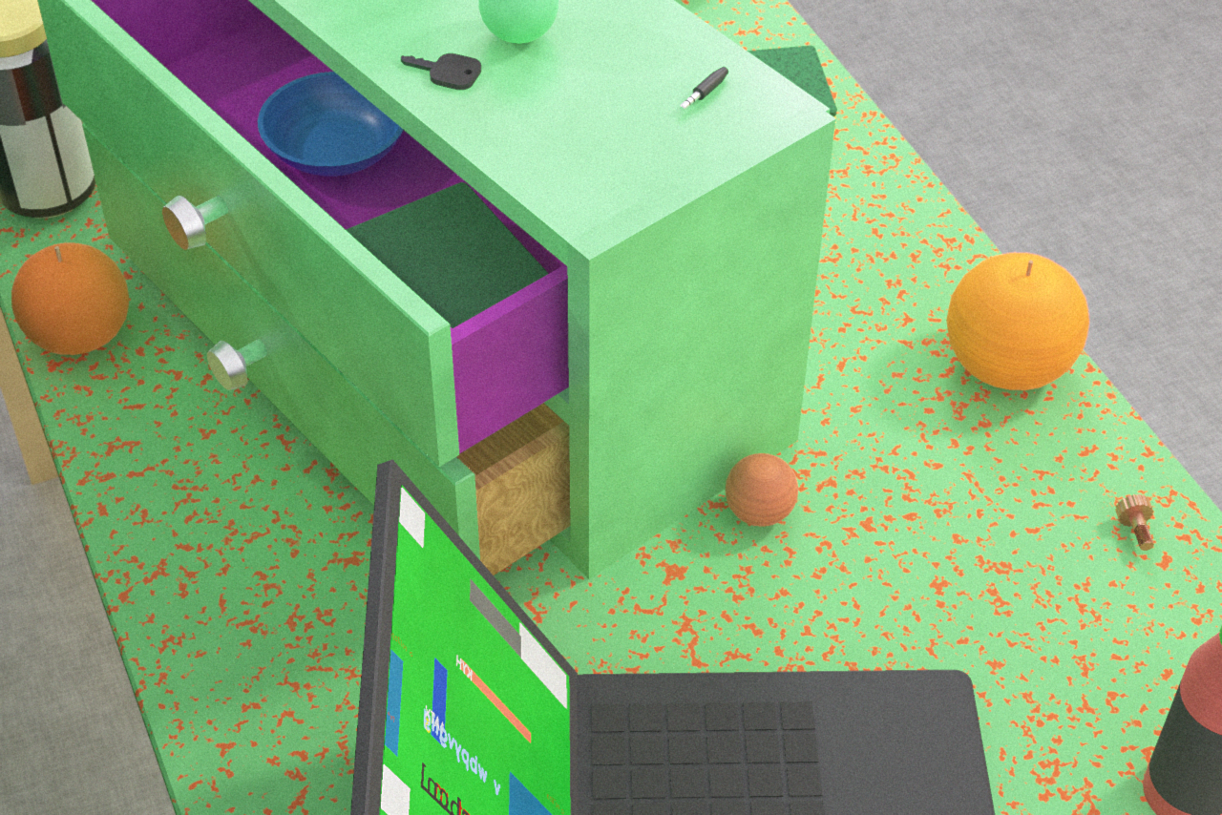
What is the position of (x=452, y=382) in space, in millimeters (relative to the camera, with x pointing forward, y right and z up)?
(914, -73, 12)

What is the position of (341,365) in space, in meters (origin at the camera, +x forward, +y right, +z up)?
(0.984, -0.134, 0.021)

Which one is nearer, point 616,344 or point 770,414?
point 616,344

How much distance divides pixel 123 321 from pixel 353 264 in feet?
0.992

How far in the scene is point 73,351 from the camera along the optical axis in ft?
3.769

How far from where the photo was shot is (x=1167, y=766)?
3.091 feet

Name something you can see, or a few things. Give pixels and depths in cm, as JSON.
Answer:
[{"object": "plug", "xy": [705, 87], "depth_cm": 96.3}, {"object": "bowl", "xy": [326, 126], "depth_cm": 110.9}]

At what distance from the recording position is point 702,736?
3.220 feet

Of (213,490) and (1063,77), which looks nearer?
(213,490)

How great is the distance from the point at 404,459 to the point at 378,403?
4.5 cm

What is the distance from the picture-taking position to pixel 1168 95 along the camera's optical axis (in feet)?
8.929

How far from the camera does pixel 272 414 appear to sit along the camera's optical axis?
44.88 inches

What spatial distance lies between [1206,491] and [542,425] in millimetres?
1339

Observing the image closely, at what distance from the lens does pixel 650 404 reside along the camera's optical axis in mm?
997

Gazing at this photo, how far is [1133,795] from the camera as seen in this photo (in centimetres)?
97.5

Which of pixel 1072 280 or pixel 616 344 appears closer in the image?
pixel 616 344

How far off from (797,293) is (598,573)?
184 millimetres

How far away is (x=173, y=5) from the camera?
1.128 metres
